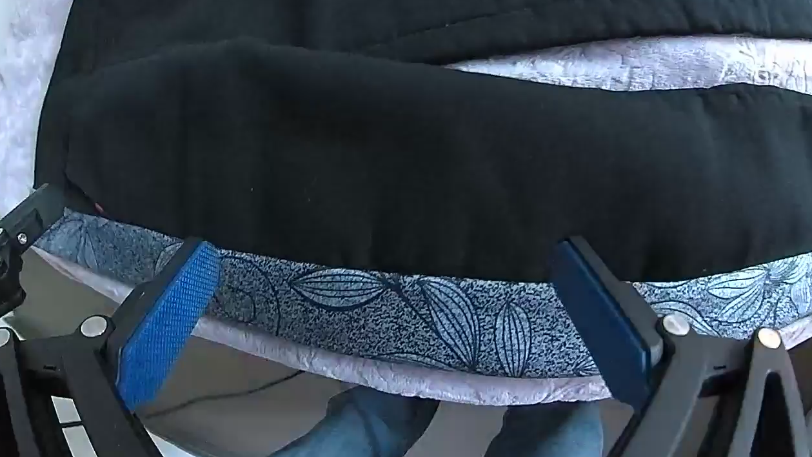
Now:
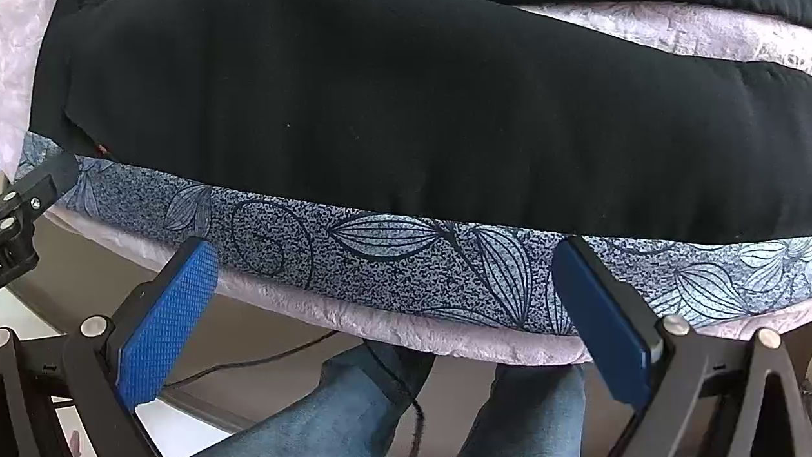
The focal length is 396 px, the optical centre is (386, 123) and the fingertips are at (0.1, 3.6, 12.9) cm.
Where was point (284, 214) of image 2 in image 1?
[252, 268]
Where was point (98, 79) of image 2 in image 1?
[92, 142]
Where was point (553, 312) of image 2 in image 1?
[503, 356]
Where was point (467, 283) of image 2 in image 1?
[417, 330]
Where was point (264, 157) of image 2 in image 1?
[234, 217]
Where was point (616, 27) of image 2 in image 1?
[565, 72]
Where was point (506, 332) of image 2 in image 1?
[464, 374]
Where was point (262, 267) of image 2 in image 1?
[238, 316]
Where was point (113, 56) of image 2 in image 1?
[104, 122]
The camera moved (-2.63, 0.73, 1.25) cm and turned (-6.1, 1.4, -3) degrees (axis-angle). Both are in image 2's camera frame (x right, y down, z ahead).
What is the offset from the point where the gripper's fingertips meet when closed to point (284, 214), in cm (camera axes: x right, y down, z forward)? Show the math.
In image 1: (252, 268)
Lens distortion: too large to triangulate
Depth: about 15.9 cm
Right of the camera: about -4.3 cm
Down from the camera: about 3.8 cm
Offset = (right, down, depth) - fingertips = (-4.3, 3.8, 15.9) - (0.1, 3.6, 12.9) = (-4.4, 0.2, 3.0) cm
Between the fingers? no
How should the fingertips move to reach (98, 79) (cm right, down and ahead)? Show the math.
In image 1: (92, 142)
Lens distortion: too large to triangulate
Depth: about 19.2 cm
Right of the camera: about -17.5 cm
Down from the camera: about -2.7 cm
Offset = (right, down, depth) - fingertips = (-17.5, -2.7, 19.2) - (0.1, 3.6, 12.9) = (-17.6, -6.3, 6.3) cm
Between the fingers? no
